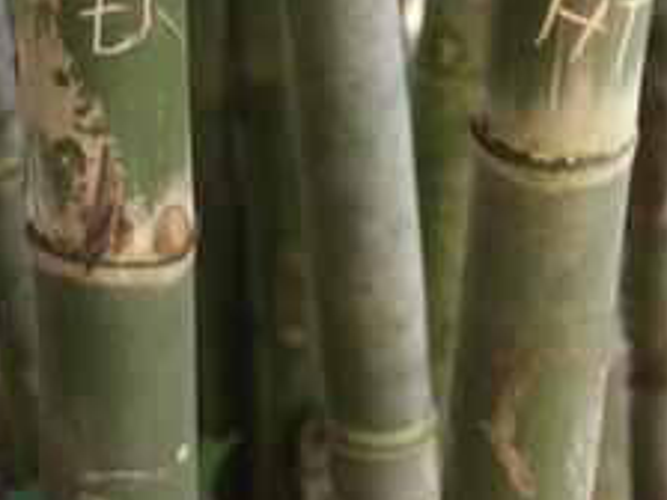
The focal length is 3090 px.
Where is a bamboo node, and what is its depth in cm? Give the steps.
Location: (552, 162)
Edge pixels: (477, 150), (626, 171)
Apparent size = √((626 - 477)² + (171 - 150)²) = 150 px
True size ≈ 8.0 cm
Depth = focal length · true size / apparent size = 3090 · 8.0 / 150 = 164.8 cm
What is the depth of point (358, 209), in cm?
195.1
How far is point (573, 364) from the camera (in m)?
1.70
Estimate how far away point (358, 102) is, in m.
1.93
